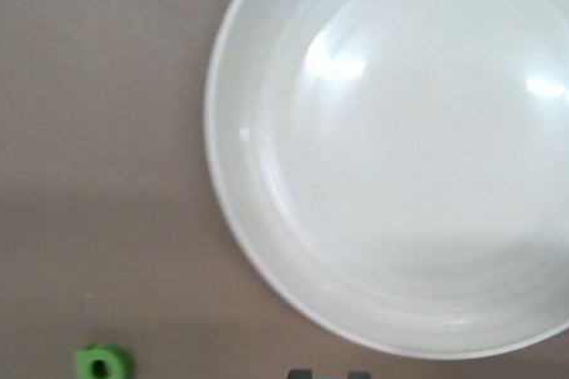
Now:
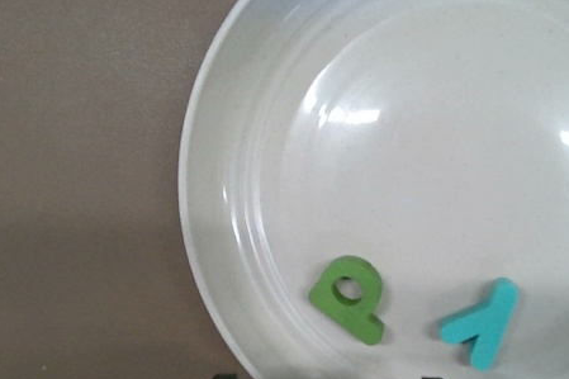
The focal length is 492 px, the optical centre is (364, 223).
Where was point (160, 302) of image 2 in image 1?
[189, 234]
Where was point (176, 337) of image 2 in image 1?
[205, 263]
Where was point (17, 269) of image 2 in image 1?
[59, 211]
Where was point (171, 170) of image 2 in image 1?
[192, 120]
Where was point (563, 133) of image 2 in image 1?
[526, 81]
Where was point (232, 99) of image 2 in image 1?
[247, 57]
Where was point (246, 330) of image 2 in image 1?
[269, 252]
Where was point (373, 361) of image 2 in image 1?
[372, 275]
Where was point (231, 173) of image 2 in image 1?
[248, 121]
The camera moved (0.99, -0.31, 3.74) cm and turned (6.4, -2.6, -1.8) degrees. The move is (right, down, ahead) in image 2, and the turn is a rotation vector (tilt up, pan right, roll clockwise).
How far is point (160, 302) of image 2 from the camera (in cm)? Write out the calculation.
Same point in image 1: (189, 234)
Lens distortion: small
Without the rotation = (189, 234) rotated by (-6.4, 2.6, 1.8) degrees = (211, 284)
Parallax in x = 211 − 160 = 51 px
Pixels from centre = 211 − 364 = -153 px
Depth = (focal length × move right − pixels from centre × move ahead) ÷ parallax = (492 × 0.99 − (-153) × 3.74) ÷ 51 = (487.08 − (-572.22)) ÷ 51 = 1059.3 ÷ 51 = 20.8 cm
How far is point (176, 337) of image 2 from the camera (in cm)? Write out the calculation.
Same point in image 1: (205, 263)
Lens distortion: small
Without the rotation = (205, 263) rotated by (-6.4, 2.6, 1.8) degrees = (225, 313)
Parallax in x = 225 − 176 = 49 px
Pixels from centre = 225 − 364 = -139 px
Depth = (focal length × move right − pixels from centre × move ahead) ÷ parallax = (492 × 0.99 − (-139) × 3.74) ÷ 49 = (487.08 − (-519.86)) ÷ 49 = 1006.94 ÷ 49 = 20.5 cm
